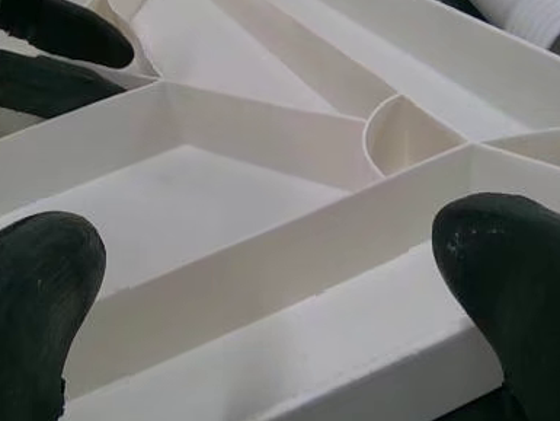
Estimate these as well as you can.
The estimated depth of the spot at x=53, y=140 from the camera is 24.0 centimetres.
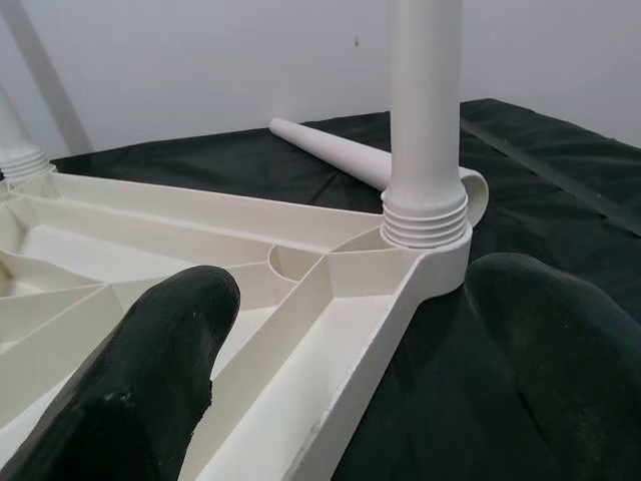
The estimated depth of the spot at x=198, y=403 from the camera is 7.9 centimetres.
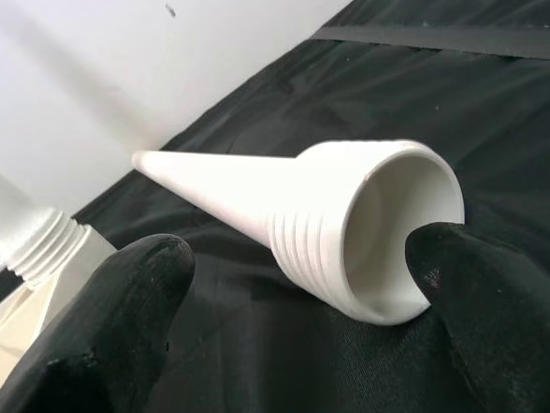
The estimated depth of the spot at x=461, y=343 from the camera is 8.3 centimetres.
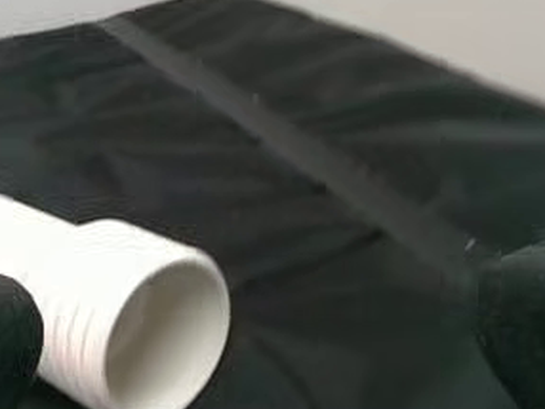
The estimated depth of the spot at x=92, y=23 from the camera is 50.4 centimetres.
